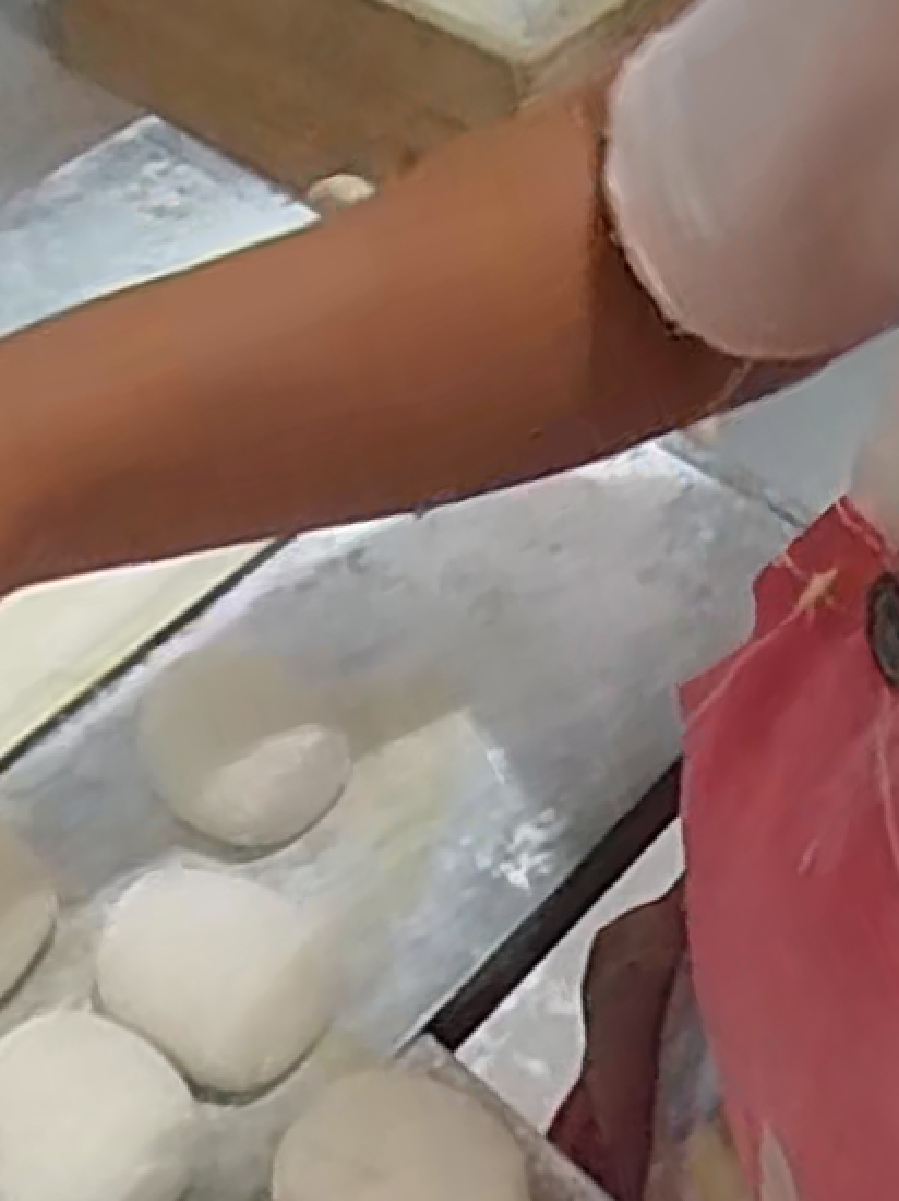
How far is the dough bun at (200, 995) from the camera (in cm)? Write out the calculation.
Endpoints: (94, 980), (333, 980)
Real size ≈ 6.7 cm
Size in pixels = 333 - 94 = 239 px
Focal length ≈ 1500 px
Depth = focal length · real size / size in pixels = 1500 · 6.7 / 239 = 42.1 cm
